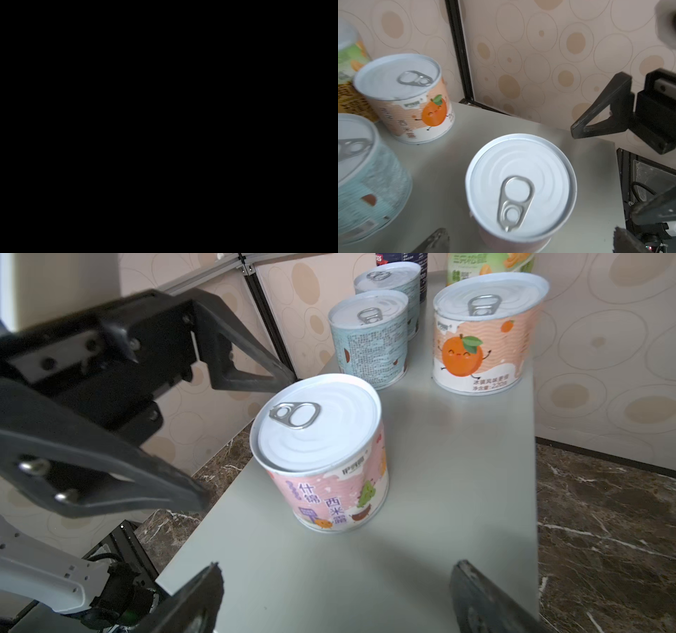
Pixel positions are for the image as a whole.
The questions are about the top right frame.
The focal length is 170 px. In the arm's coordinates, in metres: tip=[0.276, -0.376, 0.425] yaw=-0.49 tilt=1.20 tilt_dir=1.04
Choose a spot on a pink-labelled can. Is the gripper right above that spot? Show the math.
Pink-labelled can: pixel (520, 189)
Where the gripper would land: (530, 238)
Offset right in the image ~ -0.006 m
Offset up in the image ~ 0.026 m
Image right, in the arm's axes = (cos(yaw), sin(yaw)) = (cos(-0.49), sin(-0.49)) = (0.882, -0.471)
Image up, in the arm's axes = (-sin(yaw), cos(yaw)) = (0.471, 0.882)
Move = offset right * image right + offset up * image up = -0.006 * (0.882, -0.471) + 0.026 * (0.471, 0.882) = (0.007, 0.026) m
Goal = tip + move = (0.276, -0.376) + (0.007, 0.026) = (0.283, -0.350) m
Length of the move = sqrt(0.007**2 + 0.026**2) = 0.027 m
Lined up (within 0.02 m)? 0.027 >= 0.02, so no
